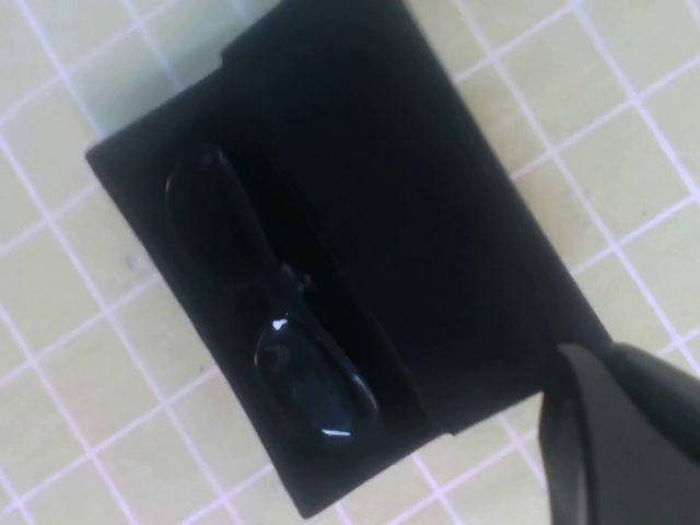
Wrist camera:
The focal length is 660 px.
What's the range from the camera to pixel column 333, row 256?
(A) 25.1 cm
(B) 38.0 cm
A
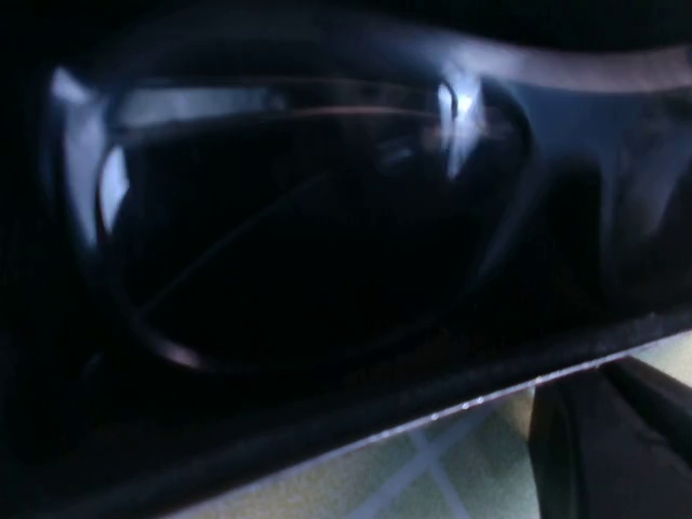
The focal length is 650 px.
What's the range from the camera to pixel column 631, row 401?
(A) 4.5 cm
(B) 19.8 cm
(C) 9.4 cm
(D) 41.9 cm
C
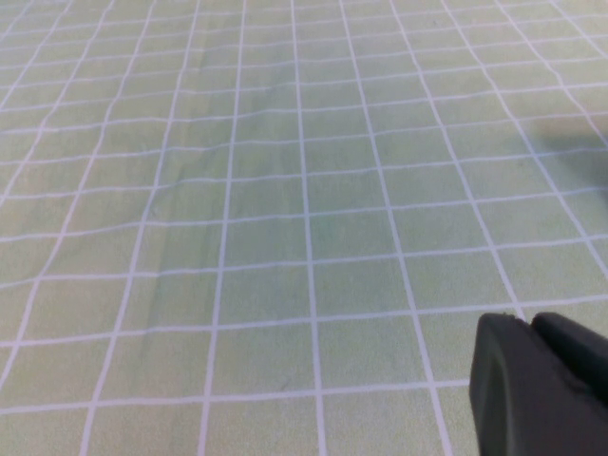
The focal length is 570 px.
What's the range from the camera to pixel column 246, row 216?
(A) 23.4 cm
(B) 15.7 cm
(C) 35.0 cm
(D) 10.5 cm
C
